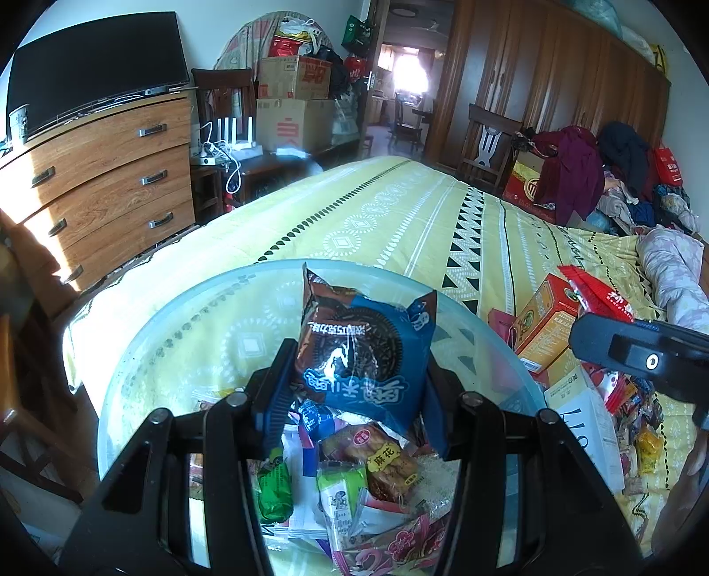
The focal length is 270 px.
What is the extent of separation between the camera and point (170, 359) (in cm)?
25.5

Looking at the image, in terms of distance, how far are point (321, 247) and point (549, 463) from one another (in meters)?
0.49

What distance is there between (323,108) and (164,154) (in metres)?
1.03

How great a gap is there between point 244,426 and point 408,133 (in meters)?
4.61

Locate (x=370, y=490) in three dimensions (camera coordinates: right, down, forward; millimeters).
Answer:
(16, 163, 168)

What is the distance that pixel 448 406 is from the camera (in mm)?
72

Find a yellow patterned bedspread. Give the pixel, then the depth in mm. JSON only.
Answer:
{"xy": [398, 212], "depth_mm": 692}

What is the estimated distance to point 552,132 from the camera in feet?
3.87

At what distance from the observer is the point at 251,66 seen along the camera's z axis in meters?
1.17

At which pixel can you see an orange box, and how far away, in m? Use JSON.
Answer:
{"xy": [544, 323], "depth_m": 0.300}

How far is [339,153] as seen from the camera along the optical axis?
5.725ft

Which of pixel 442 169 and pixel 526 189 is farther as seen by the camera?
pixel 442 169

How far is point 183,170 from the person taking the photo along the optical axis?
84.3cm

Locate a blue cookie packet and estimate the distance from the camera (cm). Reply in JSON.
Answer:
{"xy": [368, 354], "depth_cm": 8.9}

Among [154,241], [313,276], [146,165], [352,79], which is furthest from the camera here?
[352,79]

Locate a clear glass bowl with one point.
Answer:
[146, 354]

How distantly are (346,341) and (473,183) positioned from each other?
1992 millimetres

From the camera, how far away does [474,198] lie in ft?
3.17

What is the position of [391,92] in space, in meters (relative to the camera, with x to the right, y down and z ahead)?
(0.686, -3.106, 3.629)

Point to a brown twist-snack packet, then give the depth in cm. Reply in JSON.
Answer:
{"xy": [381, 461], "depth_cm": 18.8}

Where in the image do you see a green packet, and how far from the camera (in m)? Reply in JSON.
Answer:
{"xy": [275, 486], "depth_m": 0.150}

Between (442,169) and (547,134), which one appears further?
(442,169)

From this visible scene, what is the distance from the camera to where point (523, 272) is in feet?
2.00
